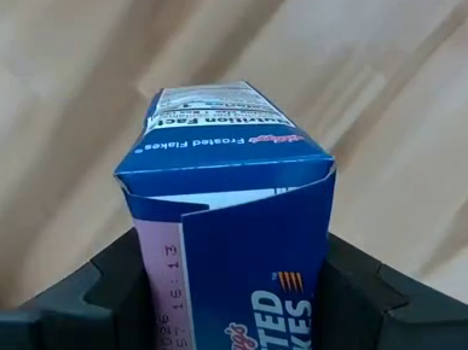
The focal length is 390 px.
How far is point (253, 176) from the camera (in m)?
0.068
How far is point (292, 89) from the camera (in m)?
0.269
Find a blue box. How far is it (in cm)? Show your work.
Pixel: (226, 173)
Edge pixels: (137, 229), (327, 229)
Apparent size = 327 − 137 = 190 px
Actual size ≈ 3.5 cm
Depth = focal length × actual size / apparent size = 390 × 3.5 / 190 = 7.2 cm
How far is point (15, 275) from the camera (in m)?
0.300
